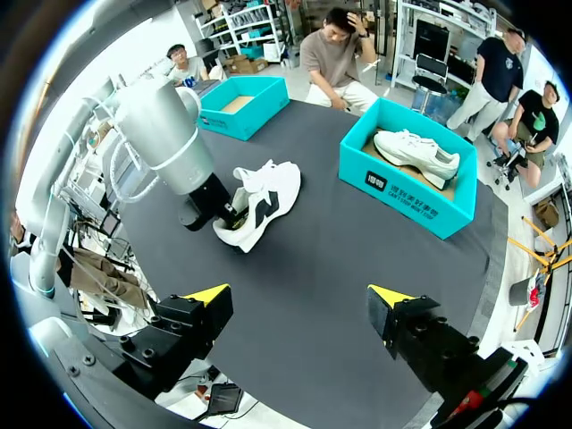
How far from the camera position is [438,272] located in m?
0.39

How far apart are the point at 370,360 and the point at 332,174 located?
0.52 meters

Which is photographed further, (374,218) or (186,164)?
(374,218)

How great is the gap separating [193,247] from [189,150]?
1.273 feet

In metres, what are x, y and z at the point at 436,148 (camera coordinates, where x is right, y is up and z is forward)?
(0.390, 0.203, 0.404)

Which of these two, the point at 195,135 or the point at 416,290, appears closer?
the point at 195,135

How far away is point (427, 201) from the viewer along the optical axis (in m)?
0.37

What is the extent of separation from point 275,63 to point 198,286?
13.471 ft

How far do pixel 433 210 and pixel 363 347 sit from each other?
1.207ft

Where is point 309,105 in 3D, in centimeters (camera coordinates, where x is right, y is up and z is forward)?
(4.2, 50.1, 71.5)

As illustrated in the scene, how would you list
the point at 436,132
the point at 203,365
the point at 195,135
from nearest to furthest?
1. the point at 195,135
2. the point at 436,132
3. the point at 203,365

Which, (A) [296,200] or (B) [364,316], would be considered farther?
(A) [296,200]

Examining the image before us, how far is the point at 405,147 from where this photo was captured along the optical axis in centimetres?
46.0

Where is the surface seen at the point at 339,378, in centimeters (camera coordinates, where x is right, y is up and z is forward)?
(9.5, -38.3, 32.6)

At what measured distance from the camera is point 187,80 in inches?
44.68

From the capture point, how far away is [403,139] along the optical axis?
0.46m

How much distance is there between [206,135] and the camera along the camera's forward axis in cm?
74.9

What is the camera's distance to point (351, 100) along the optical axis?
1173 millimetres

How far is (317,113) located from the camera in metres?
0.68

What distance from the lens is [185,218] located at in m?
0.33

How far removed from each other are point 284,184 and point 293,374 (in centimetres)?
49.9

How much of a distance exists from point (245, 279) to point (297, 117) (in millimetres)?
632

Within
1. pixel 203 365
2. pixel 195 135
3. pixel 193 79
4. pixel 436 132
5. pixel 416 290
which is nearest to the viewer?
pixel 195 135
